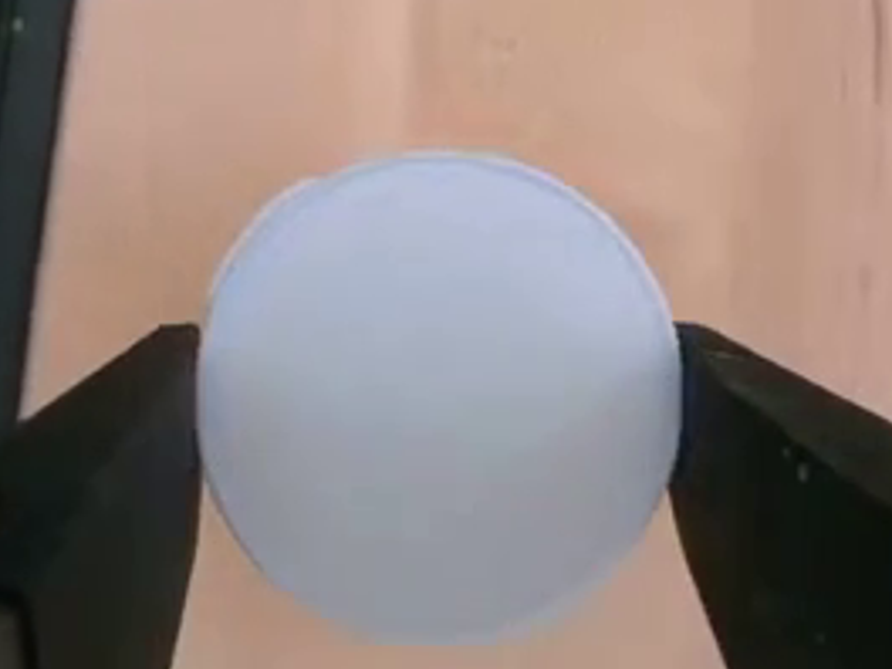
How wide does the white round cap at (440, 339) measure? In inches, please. 1.6in
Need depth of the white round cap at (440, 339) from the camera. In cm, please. 9.5cm
